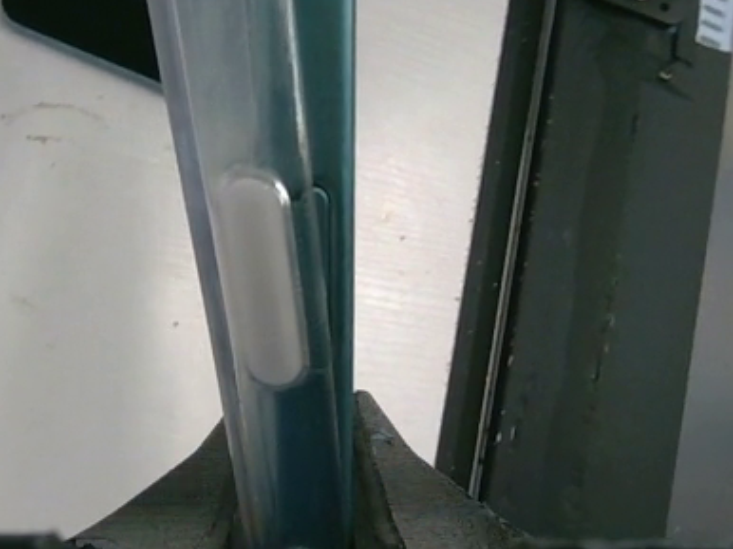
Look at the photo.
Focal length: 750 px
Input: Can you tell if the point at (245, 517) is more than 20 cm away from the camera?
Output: No.
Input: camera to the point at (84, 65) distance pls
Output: 36.2 cm.
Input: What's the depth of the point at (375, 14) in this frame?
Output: 41.6 cm.
